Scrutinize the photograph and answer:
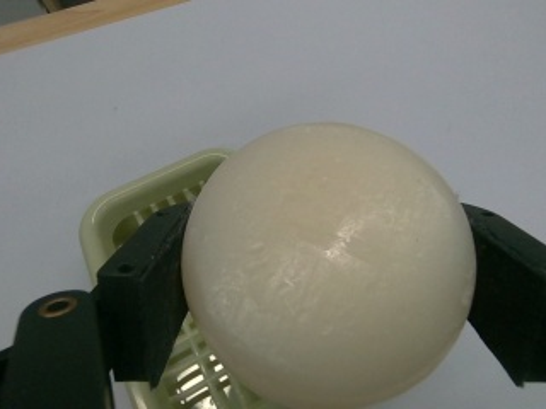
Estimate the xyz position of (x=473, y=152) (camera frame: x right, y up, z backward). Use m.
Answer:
(0.121, 0.031, -0.219)

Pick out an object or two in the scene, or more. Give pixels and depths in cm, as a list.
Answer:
- cream-white ball (328, 263): 6.8 cm
- pale green slotted tray (130, 212): 17.9 cm

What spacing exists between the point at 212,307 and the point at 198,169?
12.1 cm

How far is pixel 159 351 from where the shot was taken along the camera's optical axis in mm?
73

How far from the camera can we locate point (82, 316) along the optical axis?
0.062 m

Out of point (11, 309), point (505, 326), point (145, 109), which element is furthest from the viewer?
point (145, 109)

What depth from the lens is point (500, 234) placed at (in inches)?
3.09

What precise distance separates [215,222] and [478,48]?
272mm

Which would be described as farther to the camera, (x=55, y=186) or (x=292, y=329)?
(x=55, y=186)

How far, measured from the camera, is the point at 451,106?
23.7cm

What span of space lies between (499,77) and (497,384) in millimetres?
197

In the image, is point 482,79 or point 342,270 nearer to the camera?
point 342,270

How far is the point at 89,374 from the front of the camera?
0.168 ft

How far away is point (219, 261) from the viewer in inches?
2.88

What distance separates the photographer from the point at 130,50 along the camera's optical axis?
10.65 inches

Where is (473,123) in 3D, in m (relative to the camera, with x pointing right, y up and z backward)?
(0.127, 0.051, -0.230)

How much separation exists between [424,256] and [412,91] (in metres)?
0.205

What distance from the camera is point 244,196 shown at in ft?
0.254
